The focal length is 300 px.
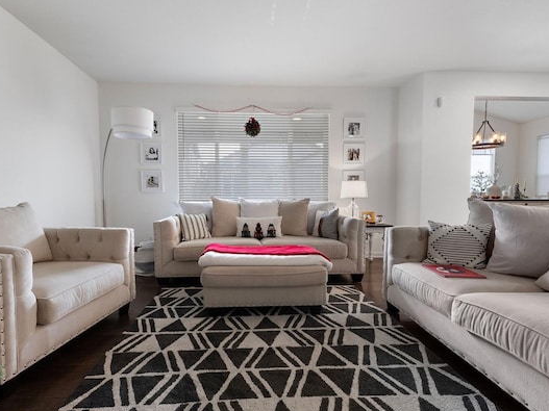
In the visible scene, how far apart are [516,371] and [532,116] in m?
7.48

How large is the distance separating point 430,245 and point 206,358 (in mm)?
1783

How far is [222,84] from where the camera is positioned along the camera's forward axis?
4.21m

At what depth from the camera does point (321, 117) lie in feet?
14.6

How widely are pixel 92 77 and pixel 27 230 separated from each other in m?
2.67

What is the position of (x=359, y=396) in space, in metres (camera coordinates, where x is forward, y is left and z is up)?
(1.43, -0.39, -0.89)

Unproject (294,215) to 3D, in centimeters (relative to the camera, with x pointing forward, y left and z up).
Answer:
(376, -23, -13)

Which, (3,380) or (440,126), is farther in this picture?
(440,126)

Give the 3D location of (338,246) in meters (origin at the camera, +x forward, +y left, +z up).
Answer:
(3.27, -0.66, -0.43)

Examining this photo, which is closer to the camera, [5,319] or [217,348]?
[5,319]

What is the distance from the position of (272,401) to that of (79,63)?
398 centimetres

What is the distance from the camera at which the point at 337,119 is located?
4.47 m

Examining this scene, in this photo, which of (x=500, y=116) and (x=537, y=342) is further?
(x=500, y=116)

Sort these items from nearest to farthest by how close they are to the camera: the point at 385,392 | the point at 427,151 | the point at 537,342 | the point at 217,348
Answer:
the point at 537,342, the point at 385,392, the point at 217,348, the point at 427,151

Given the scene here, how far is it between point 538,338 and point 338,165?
3.46 m

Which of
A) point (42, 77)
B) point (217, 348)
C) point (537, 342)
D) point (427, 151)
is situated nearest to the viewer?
point (537, 342)

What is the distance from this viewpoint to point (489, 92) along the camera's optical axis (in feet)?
13.4

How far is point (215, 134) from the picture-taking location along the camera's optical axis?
4278mm

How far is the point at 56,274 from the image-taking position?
1.78 metres

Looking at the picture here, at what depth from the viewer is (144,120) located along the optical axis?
9.89 ft

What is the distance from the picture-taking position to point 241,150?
4.34 meters

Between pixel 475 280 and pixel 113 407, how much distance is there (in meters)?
2.02

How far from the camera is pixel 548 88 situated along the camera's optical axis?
4.17m
